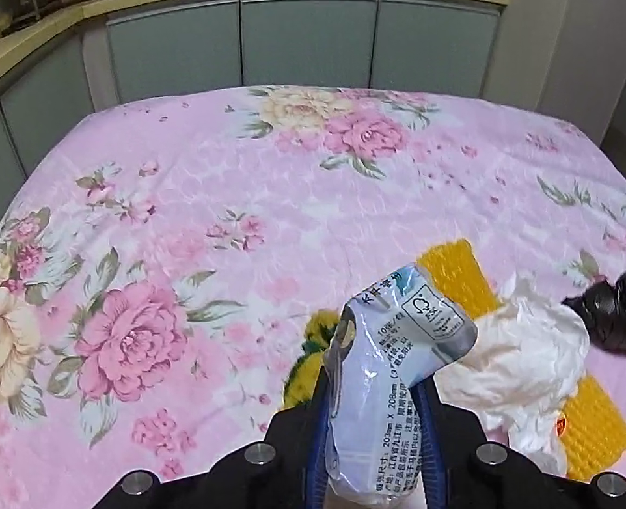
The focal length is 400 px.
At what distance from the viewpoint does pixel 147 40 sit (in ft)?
2.902

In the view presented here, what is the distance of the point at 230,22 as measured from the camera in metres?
0.898

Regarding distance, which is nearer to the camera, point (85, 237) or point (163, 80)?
point (85, 237)

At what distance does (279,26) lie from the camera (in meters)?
0.928

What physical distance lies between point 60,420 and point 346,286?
0.191m

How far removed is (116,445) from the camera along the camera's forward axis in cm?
17.1

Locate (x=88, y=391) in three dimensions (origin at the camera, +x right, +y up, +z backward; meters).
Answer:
(-0.129, -0.073, -0.192)

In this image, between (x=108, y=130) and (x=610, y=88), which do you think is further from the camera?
(x=610, y=88)

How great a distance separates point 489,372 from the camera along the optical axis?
0.167 metres

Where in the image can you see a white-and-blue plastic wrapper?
(394,370)

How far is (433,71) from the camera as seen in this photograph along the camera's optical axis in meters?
1.071

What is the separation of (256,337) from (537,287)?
18.7 centimetres

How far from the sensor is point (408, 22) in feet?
3.124

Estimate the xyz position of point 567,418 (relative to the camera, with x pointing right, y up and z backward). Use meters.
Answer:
(0.126, -0.082, -0.160)

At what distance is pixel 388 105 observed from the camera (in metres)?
0.407

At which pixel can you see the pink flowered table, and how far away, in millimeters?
(163,214), 288 millimeters

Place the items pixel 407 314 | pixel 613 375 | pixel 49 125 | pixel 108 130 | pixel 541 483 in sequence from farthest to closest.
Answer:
1. pixel 49 125
2. pixel 108 130
3. pixel 613 375
4. pixel 407 314
5. pixel 541 483

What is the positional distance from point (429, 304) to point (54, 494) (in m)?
0.205

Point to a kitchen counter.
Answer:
(49, 24)

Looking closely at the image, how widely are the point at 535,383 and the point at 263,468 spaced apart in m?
0.143
